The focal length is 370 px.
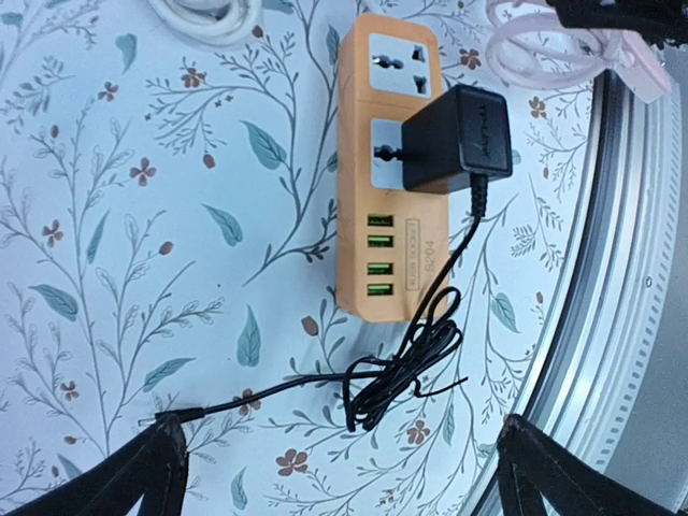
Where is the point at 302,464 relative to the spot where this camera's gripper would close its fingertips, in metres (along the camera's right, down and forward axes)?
(-0.022, 0.069, 0.093)

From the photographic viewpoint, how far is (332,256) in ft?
0.628

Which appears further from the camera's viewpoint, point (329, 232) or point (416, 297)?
point (329, 232)

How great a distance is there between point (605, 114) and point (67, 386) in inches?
17.50

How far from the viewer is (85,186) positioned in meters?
0.160

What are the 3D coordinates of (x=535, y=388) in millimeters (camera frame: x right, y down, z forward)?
(139, 97, 224)

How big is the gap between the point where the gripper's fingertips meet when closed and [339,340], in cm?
9.9

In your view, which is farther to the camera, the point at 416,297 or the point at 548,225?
the point at 548,225

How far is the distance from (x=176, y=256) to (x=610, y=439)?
1.260ft

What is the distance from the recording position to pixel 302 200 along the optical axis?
18.8cm

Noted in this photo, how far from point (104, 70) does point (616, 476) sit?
21.55 inches

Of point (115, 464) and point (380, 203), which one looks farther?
point (380, 203)

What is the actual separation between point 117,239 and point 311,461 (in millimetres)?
162

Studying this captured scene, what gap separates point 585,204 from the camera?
0.237m

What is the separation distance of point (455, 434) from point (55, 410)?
245mm

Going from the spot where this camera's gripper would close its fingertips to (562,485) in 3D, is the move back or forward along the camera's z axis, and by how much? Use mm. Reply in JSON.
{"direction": "back", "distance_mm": 34}

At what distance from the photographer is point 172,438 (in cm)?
8.5

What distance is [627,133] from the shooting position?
25.6 centimetres

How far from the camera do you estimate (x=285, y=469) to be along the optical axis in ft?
0.602

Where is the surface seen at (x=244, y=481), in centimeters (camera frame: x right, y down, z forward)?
(-5.5, 13.1, 17.8)

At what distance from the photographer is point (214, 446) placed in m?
0.175

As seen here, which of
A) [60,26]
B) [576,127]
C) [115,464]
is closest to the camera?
[115,464]

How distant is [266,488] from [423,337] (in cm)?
12.8

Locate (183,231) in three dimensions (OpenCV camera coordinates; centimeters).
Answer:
(-7.9, -1.1, 17.4)

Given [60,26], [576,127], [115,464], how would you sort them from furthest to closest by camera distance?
1. [576,127]
2. [60,26]
3. [115,464]

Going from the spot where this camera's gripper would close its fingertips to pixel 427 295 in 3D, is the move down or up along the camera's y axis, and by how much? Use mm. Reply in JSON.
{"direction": "up", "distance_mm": 33}

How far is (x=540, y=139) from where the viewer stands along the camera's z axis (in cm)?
22.7
